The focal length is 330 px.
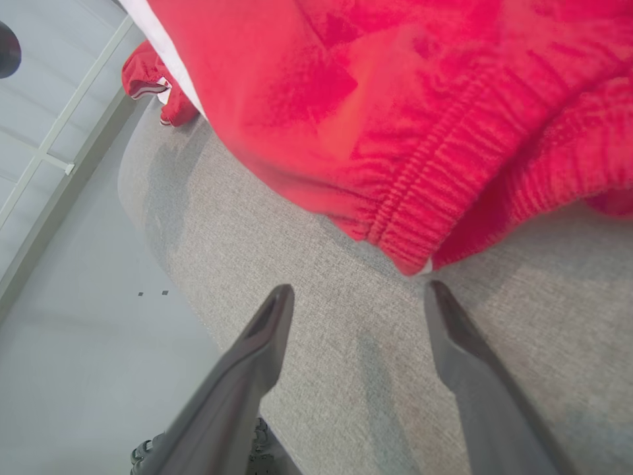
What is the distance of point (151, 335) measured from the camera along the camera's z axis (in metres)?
0.851

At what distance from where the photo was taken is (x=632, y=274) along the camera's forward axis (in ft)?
0.260

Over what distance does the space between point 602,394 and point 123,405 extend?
1020 millimetres

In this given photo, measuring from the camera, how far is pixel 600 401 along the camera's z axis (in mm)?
74

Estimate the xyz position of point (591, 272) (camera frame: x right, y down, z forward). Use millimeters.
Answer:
(81, 10, 86)

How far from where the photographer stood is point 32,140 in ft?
4.814

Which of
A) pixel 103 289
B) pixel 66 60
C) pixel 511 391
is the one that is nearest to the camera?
pixel 511 391

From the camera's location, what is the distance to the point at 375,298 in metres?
0.133

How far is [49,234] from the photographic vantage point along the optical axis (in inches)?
62.97

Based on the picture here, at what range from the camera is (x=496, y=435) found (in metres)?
0.056

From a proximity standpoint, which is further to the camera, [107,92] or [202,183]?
[107,92]

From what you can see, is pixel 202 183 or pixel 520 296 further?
pixel 202 183

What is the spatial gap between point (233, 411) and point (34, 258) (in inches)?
79.39

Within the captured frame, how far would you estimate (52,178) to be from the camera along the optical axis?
1533mm

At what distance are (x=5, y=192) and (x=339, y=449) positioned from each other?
1.882 meters

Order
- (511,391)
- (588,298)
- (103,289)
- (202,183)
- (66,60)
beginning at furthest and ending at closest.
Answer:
(66,60) → (103,289) → (202,183) → (588,298) → (511,391)

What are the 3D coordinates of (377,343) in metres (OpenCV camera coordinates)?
(0.024, 0.043, 0.126)

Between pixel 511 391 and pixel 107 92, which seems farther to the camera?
pixel 107 92

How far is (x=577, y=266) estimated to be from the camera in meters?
0.089

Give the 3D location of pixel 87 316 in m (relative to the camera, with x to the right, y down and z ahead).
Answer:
(-0.748, 0.260, 1.120)

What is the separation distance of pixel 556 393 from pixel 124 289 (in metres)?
1.152

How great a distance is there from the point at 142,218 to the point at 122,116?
1.426m

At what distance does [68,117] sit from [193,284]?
5.408 feet
